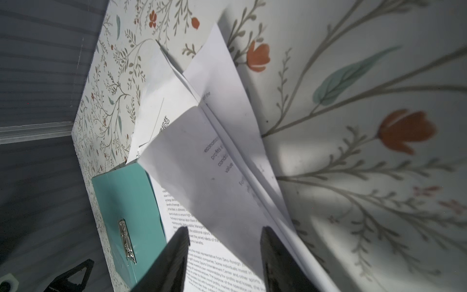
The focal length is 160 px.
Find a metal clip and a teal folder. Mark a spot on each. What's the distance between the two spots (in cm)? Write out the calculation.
Metal clip: pixel (122, 225), depth ≈ 37.5 cm
Teal folder: pixel (122, 187), depth ≈ 32.6 cm
Gap across the image ≈ 10.1 cm
Depth gap = 37.5 - 32.6 = 4.9 cm
Distance = √(gap across the image² + depth gap²) = √(10.1² + 4.9²) = 11.2 cm
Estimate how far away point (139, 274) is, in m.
0.366
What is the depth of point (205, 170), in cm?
11.8
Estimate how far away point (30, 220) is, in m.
0.610
